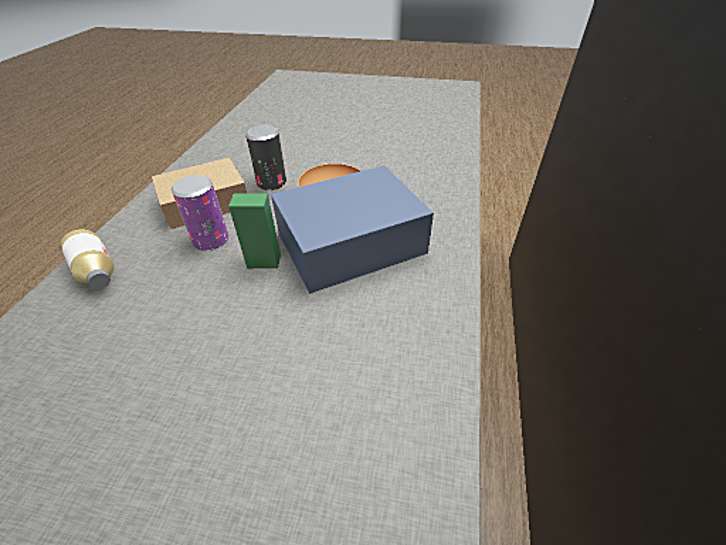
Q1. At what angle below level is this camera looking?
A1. 44°.

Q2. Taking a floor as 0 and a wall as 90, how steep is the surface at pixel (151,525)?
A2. 0°.

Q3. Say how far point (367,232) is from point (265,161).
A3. 33 centimeters.

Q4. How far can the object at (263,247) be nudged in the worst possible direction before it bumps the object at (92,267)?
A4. 21 centimeters.

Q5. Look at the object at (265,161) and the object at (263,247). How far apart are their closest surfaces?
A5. 21 centimeters.

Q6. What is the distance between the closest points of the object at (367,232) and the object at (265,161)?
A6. 15 centimeters.

